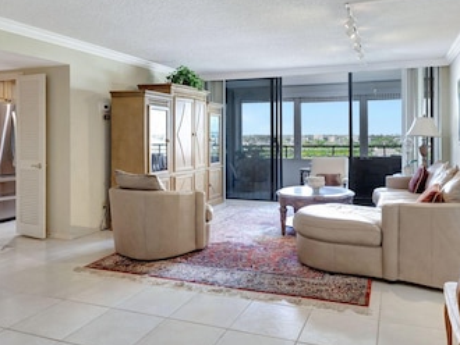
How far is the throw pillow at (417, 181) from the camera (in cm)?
524.6
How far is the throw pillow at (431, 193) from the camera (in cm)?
343.5
